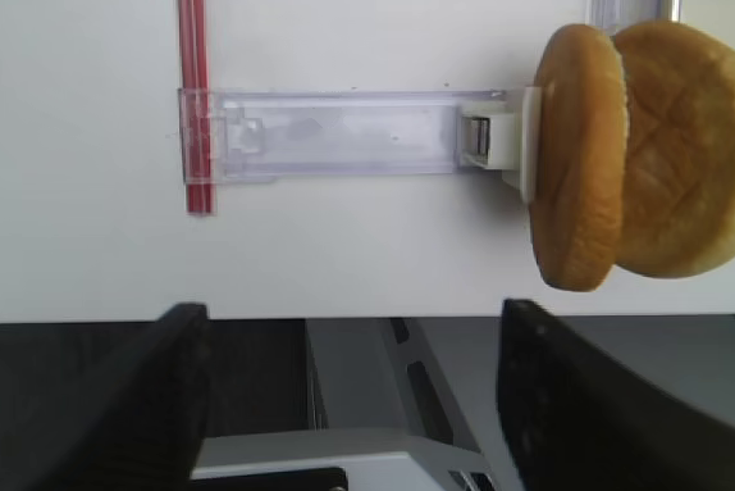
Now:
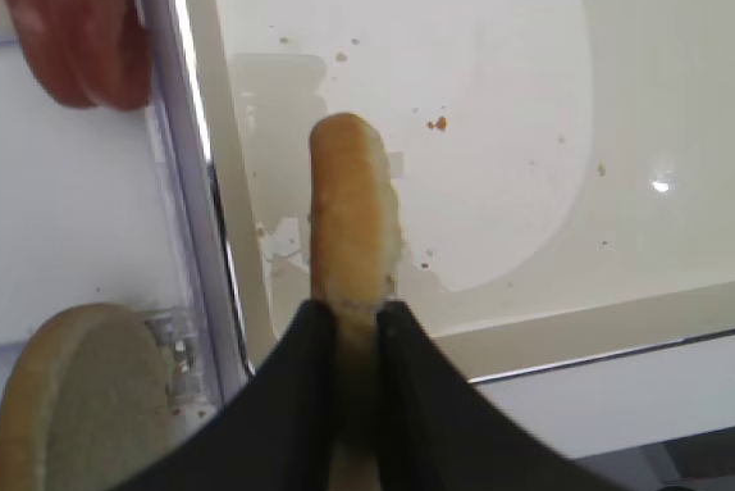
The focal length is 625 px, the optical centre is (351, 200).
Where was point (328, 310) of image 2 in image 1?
on the gripper
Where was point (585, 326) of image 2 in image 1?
out of view
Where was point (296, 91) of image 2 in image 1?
out of view
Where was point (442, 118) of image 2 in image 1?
out of view
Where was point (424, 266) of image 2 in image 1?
out of view
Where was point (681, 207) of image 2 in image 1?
out of view
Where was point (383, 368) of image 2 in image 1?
on the gripper
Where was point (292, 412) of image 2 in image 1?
on the gripper
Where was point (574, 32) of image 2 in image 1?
out of view
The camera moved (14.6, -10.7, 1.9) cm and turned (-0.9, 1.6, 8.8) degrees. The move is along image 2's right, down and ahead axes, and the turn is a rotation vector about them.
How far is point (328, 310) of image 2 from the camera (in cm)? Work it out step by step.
In image 1: it moves with the camera, so can't triangulate
Depth by eye ≈ 11.2 cm
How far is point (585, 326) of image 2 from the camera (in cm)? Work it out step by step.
In image 1: out of view, so can't triangulate
Depth by eye ≈ 25.8 cm
